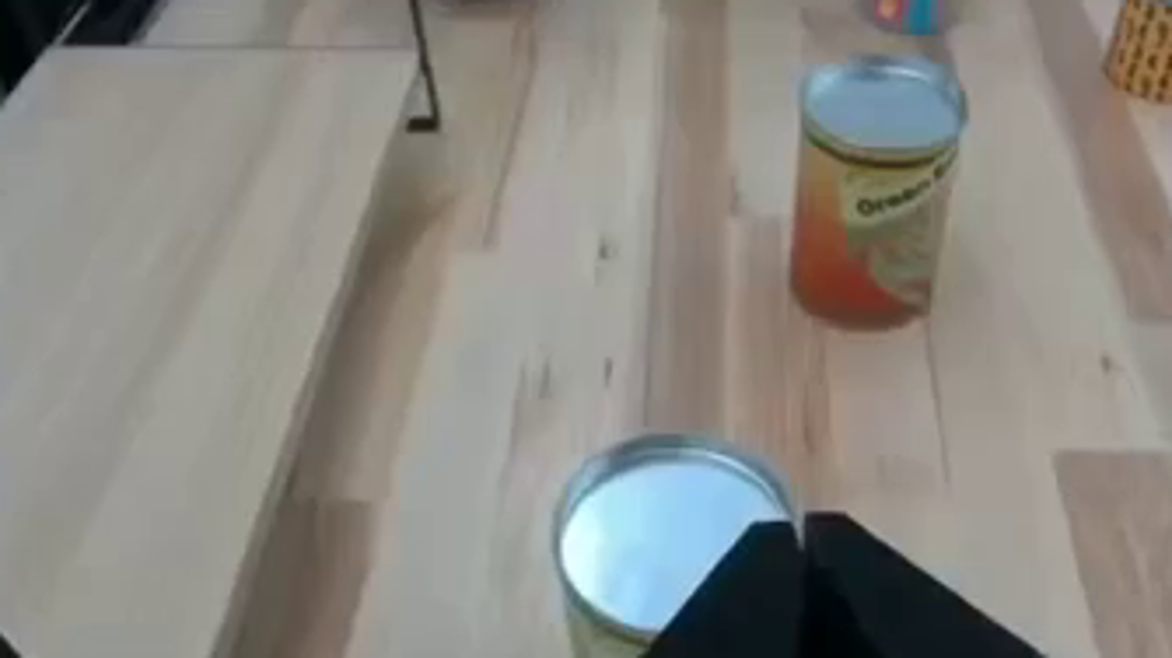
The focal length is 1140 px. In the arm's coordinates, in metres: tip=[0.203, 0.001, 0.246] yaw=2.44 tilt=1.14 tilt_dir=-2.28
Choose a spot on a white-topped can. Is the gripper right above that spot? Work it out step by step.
White-topped can: at (676, 540)
Going straight down, the gripper lands: below the picture
Gap right in the picture ≈ -0.013 m
Gap up in the picture ≈ 0.122 m
Picture right, in the arm's axes = (cos(yaw), sin(yaw)) = (cos(2.44), sin(2.44)) = (-0.764, 0.645)
Picture up, in the arm's axes = (-sin(yaw), cos(yaw)) = (-0.645, -0.764)
Move = gap right × picture right + gap up × picture up = -0.013 × (-0.764, 0.645) + 0.122 × (-0.645, -0.764) = (-0.069, -0.102) m
Goal = tip + move = (0.203, 0.001) + (-0.069, -0.102) = (0.134, -0.101) m
Distance to move = √((-0.069)² + (-0.102)²) = 0.123 m
Lined up (within 0.02 m)? 0.123 ≥ 0.02, so no
